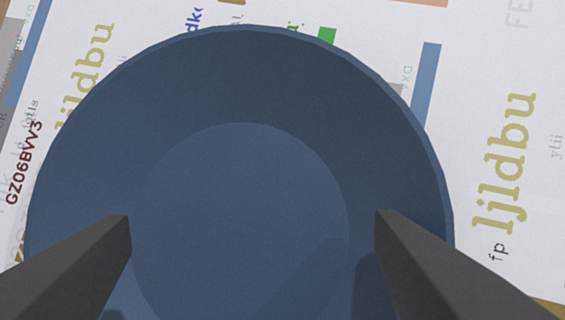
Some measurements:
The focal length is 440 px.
How far left or right, up or down, and forward or back must the fingertips move to reach the plate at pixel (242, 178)? -> 0.2 in to the left; 0.4 in up; 1.3 in forward.
Tell me whether the spot at pixel (196, 19) is left or right of the end effector. -> Left.
Which side would I find the spot at pixel (145, 65) on relative to my fingers, left or right? -> Left.
What left-right and up-down translation of the end effector aligns it with the spot at pixel (276, 57), leaving depth alone? -> 0.4 in to the right; 2.5 in up.
Is the gripper going to be short of the spot at pixel (145, 65) even after moving 0.85 in in the direction it points? -> Yep.
